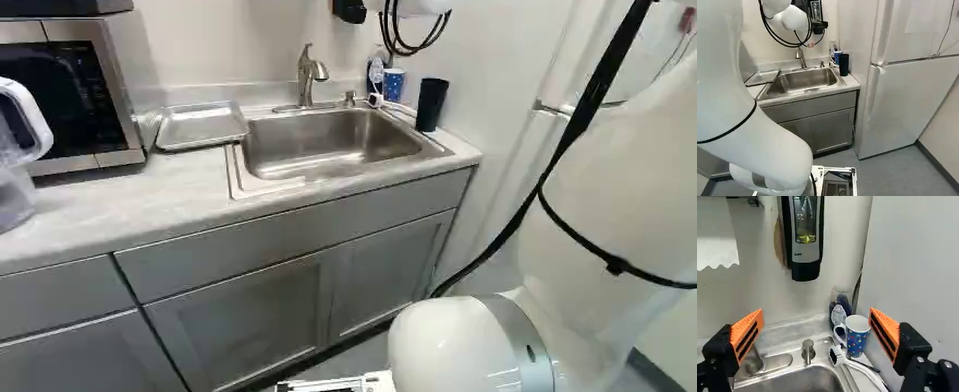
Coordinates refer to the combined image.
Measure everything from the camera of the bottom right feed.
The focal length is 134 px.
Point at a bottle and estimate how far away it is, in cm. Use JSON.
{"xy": [840, 308], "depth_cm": 51.3}
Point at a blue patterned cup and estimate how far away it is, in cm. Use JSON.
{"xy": [856, 335], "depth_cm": 45.5}
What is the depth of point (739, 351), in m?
0.126
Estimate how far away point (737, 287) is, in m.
0.448
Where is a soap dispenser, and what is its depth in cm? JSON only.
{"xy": [806, 219], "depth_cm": 33.2}
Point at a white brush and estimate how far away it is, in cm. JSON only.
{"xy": [863, 370], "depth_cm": 45.0}
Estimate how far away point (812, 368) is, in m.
0.482
